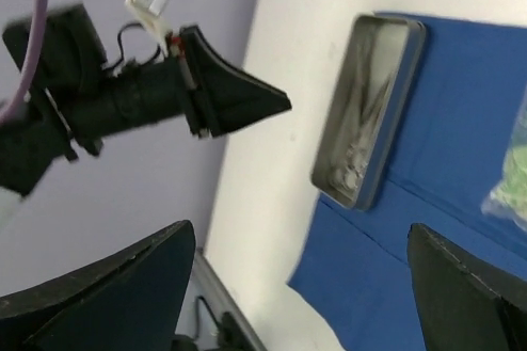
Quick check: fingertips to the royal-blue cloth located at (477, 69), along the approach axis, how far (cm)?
The royal-blue cloth located at (477, 69) is 22.6 cm ahead.
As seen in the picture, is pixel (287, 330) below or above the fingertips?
Pixel (287, 330) appears below the fingertips in the picture.
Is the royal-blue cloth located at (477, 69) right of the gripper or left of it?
Pretty sure it's right.
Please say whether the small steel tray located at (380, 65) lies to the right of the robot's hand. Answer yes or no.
yes
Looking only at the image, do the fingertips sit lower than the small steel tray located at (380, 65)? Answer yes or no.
Yes.
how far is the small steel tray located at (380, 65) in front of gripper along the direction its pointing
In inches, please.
Looks like 12.3 in.
